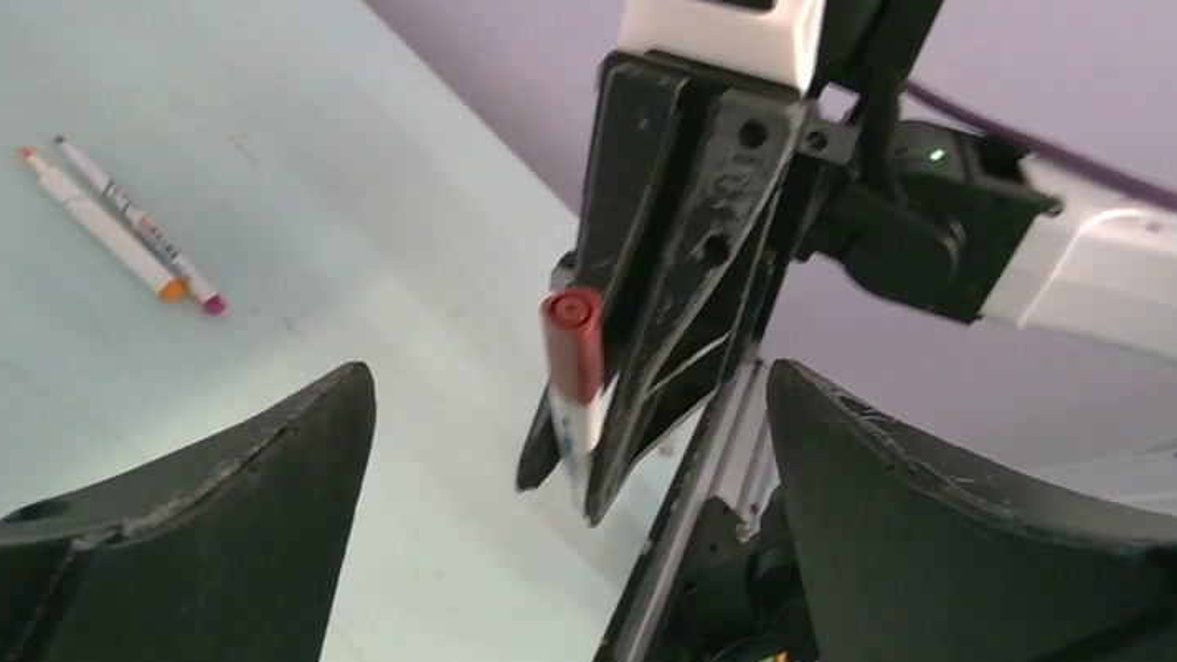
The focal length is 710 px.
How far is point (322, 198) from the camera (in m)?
0.495
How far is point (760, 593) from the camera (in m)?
0.416
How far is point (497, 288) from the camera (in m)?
0.556
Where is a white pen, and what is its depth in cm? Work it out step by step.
Location: (60, 187)
Edge pixels: (21, 150), (179, 297)
Apparent span = sqrt((179 - 21)**2 + (297 - 150)**2) = 216 px
True span ~ 11.5 cm
Distance = focal length * true span / apparent span = 710 * 11.5 / 216 = 37.8 cm
